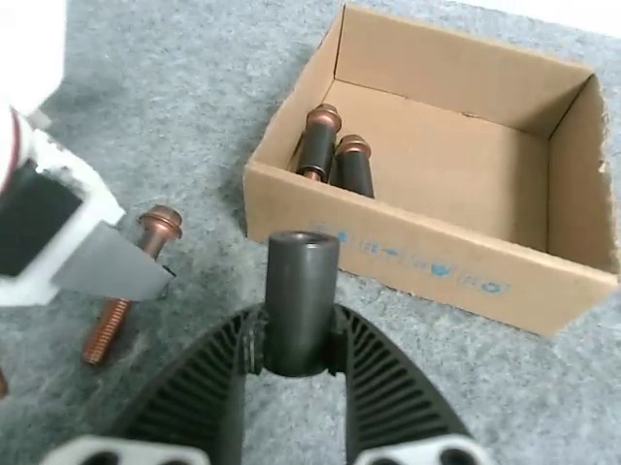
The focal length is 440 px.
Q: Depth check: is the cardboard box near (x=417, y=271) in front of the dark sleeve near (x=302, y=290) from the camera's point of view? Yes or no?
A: No
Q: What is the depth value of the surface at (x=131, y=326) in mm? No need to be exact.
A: 183
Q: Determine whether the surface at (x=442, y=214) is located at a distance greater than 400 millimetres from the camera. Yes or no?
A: No
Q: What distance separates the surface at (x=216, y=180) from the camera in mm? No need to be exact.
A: 235
